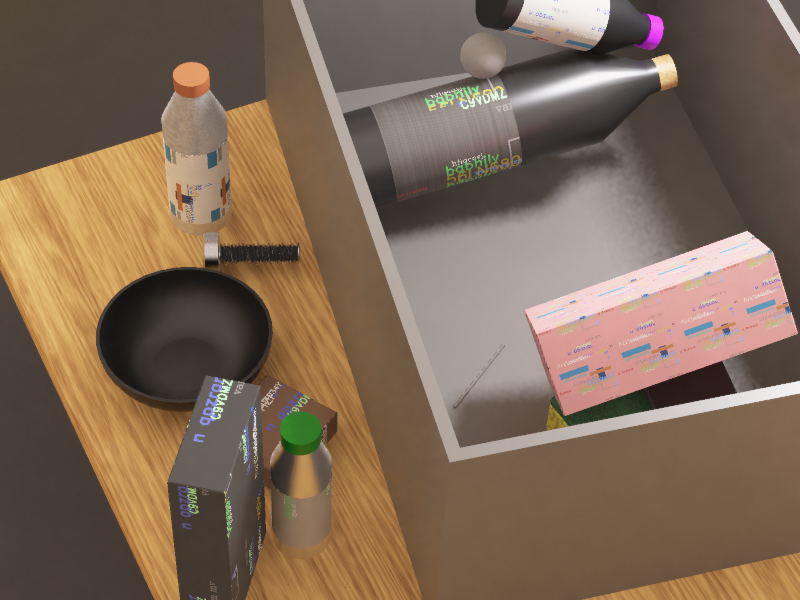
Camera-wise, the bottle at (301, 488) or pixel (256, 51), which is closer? The bottle at (301, 488).
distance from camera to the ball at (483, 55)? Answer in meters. 1.52 metres.
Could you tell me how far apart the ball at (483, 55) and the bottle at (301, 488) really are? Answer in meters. 0.44 metres.
